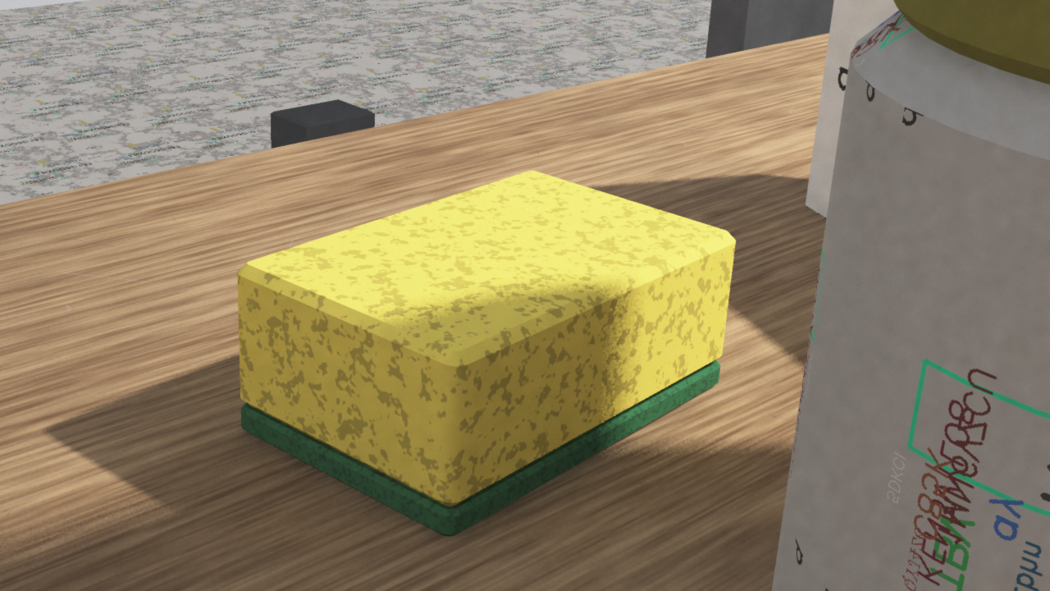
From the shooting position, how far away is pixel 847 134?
15.5 cm

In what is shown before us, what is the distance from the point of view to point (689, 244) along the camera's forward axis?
12.29 inches

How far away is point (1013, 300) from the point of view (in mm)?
132

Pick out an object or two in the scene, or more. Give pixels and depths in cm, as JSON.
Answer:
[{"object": "sponge", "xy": [480, 341], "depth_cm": 26.0}]

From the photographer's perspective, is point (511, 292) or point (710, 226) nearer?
point (511, 292)

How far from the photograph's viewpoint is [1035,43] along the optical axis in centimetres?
12.8

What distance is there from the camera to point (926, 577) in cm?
14.7

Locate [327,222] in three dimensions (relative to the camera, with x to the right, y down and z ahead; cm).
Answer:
(-5.9, -2.2, 42.1)

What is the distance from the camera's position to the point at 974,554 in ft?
0.464

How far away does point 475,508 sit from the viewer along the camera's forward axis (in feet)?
0.888

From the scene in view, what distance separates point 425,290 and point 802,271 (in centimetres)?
16.1

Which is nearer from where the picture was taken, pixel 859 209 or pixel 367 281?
pixel 859 209

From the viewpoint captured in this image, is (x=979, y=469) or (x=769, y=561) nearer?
(x=979, y=469)

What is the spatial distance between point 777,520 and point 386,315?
0.287 feet

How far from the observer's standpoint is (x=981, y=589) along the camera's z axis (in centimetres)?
14.2

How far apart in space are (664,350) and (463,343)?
0.217 feet

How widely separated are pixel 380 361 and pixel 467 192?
0.080 metres

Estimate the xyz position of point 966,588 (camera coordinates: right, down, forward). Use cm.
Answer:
(4.5, 3.0, 14.3)
